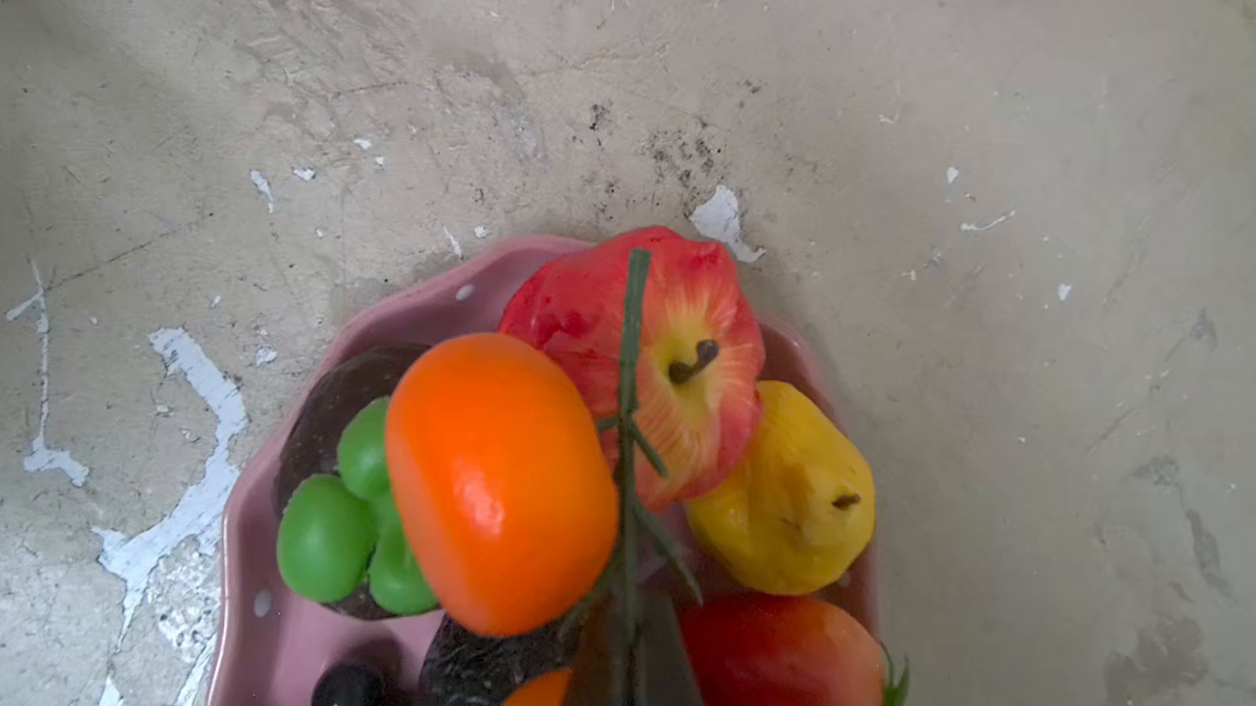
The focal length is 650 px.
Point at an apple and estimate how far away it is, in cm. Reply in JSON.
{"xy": [703, 344], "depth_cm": 15.3}
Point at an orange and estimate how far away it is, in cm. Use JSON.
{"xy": [503, 489], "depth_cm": 8.9}
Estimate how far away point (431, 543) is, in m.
0.092
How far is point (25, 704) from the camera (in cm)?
17.0
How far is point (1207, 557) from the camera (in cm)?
28.7
